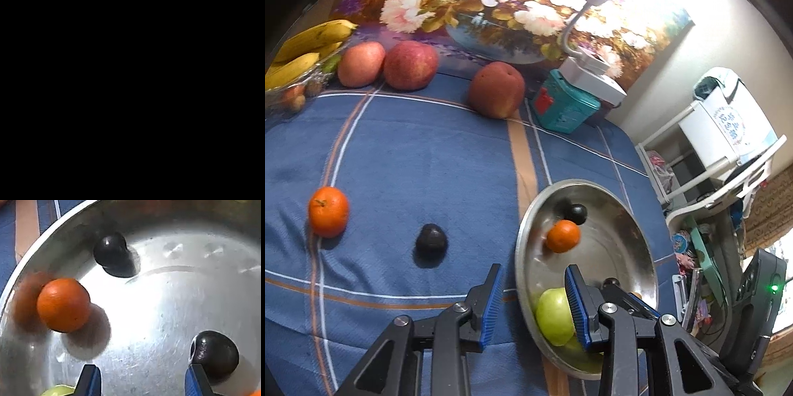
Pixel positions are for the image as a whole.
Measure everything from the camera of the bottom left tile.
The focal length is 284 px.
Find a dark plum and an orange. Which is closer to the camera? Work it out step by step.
Dark plum: pixel (112, 253), depth ≈ 19.9 cm
Orange: pixel (63, 305), depth ≈ 17.0 cm
Comparison: 17.0 < 19.9
Answer: orange
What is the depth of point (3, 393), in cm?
15.8
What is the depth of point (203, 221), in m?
0.20
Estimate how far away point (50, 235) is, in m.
0.20
